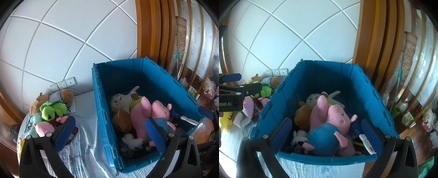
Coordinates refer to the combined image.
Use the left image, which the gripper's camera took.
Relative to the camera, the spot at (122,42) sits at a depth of 627mm.
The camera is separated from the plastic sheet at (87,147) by 410mm.
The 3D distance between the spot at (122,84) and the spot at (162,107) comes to 406mm.
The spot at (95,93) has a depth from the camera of 331mm.
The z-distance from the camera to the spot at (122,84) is 660mm.
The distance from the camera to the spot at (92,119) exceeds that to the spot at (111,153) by 397mm.
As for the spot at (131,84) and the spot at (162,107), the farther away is the spot at (131,84).
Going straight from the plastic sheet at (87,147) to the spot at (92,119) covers 202mm.
